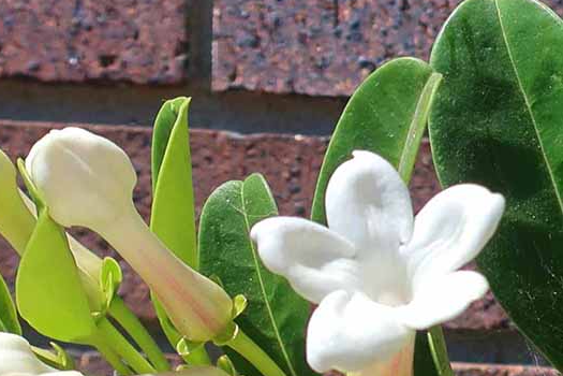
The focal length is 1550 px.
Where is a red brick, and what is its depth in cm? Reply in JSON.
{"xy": [208, 175], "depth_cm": 56.3}
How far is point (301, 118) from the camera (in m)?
0.571
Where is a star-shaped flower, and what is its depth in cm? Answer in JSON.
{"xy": [380, 264], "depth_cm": 30.6}
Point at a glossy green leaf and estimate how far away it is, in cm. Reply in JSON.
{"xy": [398, 141], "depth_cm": 36.7}
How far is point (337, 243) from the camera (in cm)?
30.1
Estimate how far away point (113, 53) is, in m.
0.561
